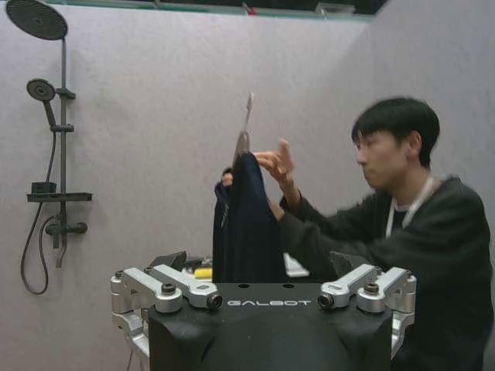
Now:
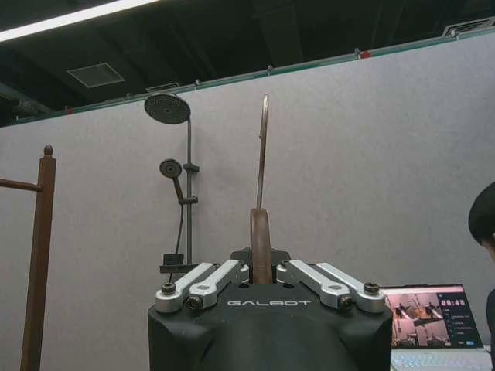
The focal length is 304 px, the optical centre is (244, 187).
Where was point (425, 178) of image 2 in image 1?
[283, 129]
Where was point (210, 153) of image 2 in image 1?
[89, 81]
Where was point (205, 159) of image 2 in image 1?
[82, 86]
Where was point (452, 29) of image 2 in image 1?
[322, 8]
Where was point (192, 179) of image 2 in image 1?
[67, 106]
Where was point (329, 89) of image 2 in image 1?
[215, 37]
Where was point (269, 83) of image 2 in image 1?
[156, 18]
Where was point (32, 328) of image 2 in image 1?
out of view
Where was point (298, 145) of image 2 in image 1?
[182, 87]
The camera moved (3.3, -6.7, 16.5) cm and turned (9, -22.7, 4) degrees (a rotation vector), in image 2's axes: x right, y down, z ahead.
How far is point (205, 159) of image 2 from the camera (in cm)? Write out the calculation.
Same point in image 1: (82, 86)
Lens distortion: small
Corrected for the turn = (82, 86) rotated by (-9, 22.7, -4) degrees = (214, 151)
Shift in x = 214 - 205 = 9 px, too small to triangulate
Depth ≈ 178.9 cm
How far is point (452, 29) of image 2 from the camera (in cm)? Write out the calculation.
Same point in image 1: (322, 8)
Lens distortion: small
Corrected for the turn = (322, 8) rotated by (-9, 22.7, -4) degrees = (445, 31)
Shift in x = 445 - 452 = -7 px, too small to triangulate
Depth ≈ 333.2 cm
